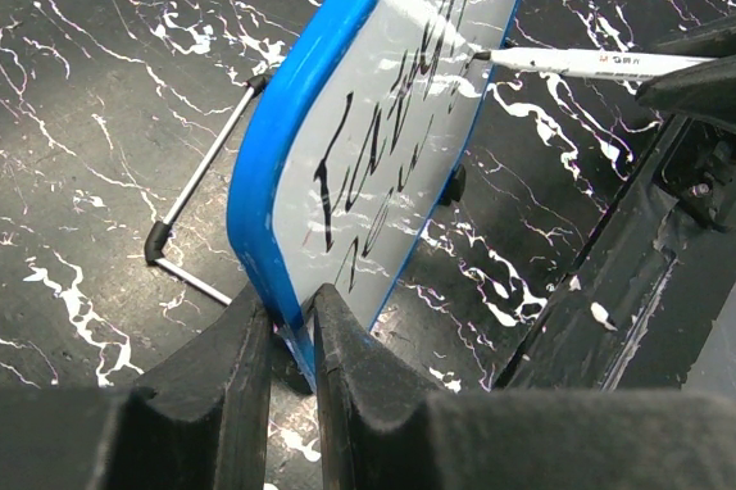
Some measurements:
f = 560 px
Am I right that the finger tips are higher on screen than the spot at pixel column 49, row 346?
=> Yes.
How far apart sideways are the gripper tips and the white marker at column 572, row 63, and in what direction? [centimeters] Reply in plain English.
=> Estimate: 10.7 cm right.
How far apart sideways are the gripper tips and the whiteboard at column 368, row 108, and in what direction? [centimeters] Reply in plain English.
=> Estimate: 1.6 cm right.
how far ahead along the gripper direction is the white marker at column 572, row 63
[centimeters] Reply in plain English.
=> Something like 10.1 cm.
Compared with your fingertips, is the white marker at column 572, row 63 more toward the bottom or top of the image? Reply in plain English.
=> The white marker at column 572, row 63 is nearer the top of the image than the fingertips.
